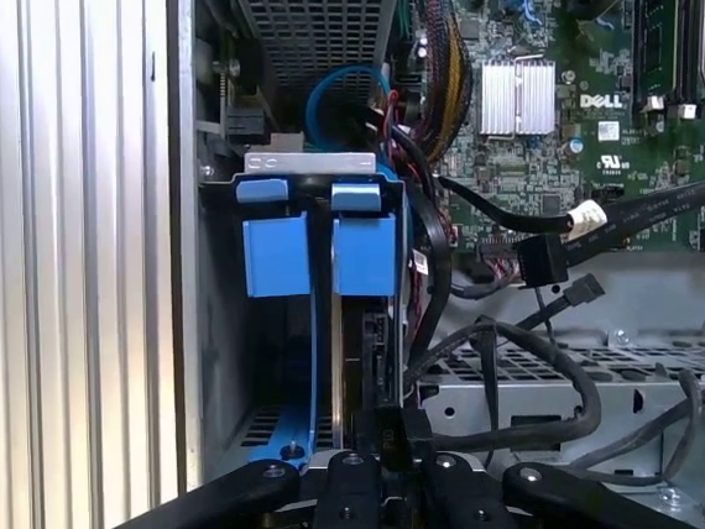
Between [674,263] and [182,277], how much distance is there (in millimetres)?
309

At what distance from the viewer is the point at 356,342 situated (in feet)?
0.564

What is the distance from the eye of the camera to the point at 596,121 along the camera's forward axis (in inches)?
11.86

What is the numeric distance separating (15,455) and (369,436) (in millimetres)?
298

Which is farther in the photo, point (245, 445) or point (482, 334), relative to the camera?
point (482, 334)

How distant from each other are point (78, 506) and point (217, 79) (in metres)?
0.298

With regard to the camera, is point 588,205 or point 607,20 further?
point 607,20

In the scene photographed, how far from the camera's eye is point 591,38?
0.982 ft

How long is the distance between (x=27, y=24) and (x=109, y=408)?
0.833 feet

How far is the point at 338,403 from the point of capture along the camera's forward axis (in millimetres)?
171

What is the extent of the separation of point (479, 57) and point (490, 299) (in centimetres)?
14.9

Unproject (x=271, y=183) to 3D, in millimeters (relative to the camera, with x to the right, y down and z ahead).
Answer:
(-27, -26, 161)

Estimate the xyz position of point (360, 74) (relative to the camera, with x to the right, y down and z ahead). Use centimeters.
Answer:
(0.4, -8.5, 22.1)

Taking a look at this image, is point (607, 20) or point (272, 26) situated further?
point (607, 20)

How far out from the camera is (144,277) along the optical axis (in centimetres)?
31.6

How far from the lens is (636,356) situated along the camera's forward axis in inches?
11.15

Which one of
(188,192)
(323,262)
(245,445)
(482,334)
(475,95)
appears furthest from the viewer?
(475,95)

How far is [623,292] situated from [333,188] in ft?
0.790

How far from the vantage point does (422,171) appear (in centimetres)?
22.4

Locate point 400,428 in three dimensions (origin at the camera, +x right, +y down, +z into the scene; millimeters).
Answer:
(15, 50, 148)

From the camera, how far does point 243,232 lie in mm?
168

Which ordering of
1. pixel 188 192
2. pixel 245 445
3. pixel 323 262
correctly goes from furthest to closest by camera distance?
1. pixel 245 445
2. pixel 323 262
3. pixel 188 192

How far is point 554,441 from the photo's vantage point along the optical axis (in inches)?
8.28
